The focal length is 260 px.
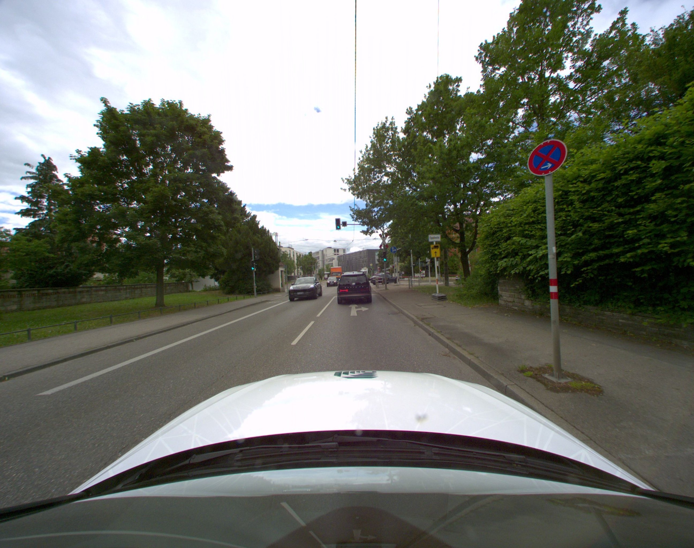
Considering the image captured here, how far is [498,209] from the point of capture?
8063 millimetres

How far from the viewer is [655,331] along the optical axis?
449 cm

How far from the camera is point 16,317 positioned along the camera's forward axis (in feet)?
41.7

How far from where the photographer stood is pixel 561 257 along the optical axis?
17.2 ft

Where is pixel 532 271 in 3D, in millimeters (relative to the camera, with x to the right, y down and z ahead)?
(4587, -15, 6581)

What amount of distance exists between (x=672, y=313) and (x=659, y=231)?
165cm

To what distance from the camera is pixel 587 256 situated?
4.93m

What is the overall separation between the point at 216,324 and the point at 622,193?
456 inches

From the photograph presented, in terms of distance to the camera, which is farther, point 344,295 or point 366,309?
point 344,295

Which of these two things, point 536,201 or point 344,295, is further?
point 344,295

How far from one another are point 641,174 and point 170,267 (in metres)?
19.1

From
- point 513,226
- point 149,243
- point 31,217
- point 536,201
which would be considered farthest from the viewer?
point 31,217

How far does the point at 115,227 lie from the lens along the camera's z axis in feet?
46.6

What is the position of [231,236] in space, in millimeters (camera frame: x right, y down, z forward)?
(-11581, -3420, 24933)

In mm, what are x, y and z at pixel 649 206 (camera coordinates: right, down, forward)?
(4386, -955, 3830)

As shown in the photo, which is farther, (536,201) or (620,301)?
(536,201)

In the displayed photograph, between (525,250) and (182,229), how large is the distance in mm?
17364

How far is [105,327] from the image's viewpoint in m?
9.77

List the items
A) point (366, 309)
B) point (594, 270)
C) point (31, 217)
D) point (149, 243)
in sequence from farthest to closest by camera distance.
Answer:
1. point (31, 217)
2. point (149, 243)
3. point (366, 309)
4. point (594, 270)

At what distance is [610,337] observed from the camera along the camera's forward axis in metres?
4.73

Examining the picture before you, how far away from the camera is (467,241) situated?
54.7 ft

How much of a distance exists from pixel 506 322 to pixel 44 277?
992 inches

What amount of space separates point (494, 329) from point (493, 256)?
3013mm
